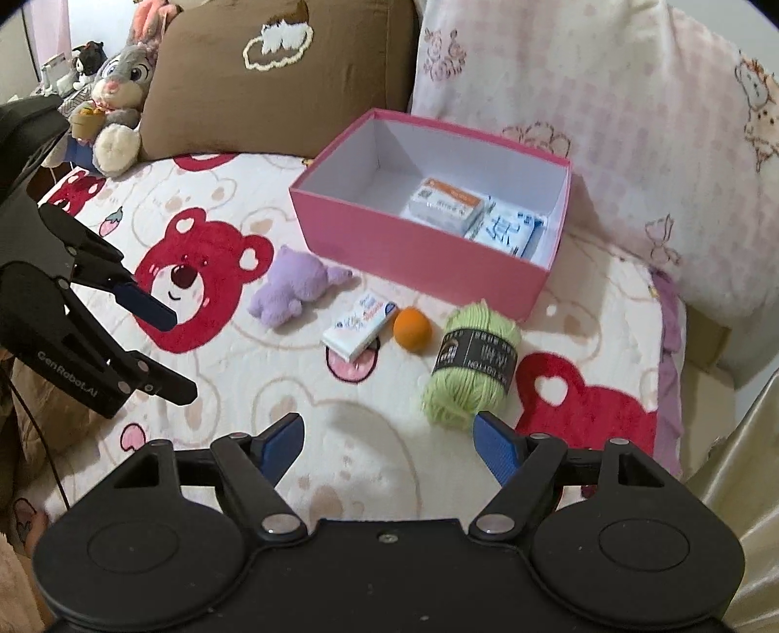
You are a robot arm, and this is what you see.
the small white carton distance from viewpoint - 0.402 meters
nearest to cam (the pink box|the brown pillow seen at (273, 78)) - the pink box
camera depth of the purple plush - 0.417 meters
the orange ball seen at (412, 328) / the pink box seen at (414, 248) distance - 0.085 meters
